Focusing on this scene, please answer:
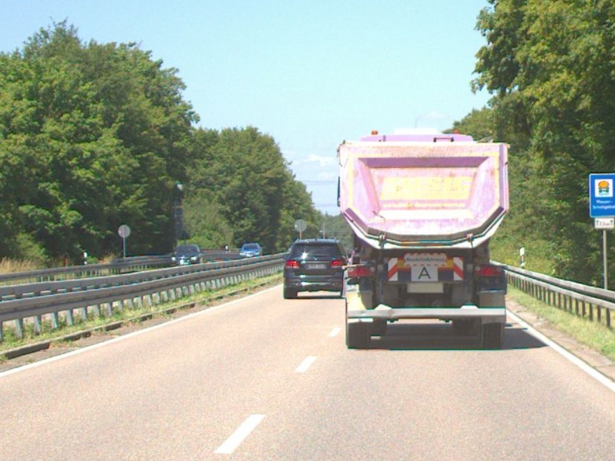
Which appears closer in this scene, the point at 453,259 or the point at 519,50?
the point at 453,259

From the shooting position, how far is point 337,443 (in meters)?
18.5

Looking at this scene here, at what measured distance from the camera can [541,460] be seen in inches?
673

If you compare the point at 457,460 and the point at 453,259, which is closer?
the point at 457,460

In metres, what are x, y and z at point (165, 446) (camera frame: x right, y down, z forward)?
(-1.08, 1.64, 18.47)

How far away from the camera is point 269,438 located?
19.3 m

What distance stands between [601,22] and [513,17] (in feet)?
55.9

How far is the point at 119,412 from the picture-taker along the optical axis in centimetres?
2227

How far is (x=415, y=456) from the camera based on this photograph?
17530mm

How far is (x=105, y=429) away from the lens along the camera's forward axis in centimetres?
2027

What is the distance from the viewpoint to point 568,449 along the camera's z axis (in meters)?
18.1

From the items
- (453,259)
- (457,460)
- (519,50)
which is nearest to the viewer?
(457,460)

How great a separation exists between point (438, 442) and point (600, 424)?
2.17m

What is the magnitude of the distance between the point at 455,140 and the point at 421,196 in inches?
308

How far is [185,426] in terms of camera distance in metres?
20.3

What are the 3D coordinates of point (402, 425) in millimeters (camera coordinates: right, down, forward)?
(798, 1634, 20309)

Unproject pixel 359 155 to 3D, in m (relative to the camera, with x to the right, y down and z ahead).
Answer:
(0.76, -1.07, 34.87)

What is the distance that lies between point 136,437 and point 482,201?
1599cm

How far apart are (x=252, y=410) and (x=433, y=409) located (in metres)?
1.68

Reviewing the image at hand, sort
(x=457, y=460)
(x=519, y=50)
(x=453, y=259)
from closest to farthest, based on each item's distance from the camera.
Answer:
(x=457, y=460) → (x=453, y=259) → (x=519, y=50)

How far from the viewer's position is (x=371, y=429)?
1997 cm

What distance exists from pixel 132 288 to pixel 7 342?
14286 millimetres
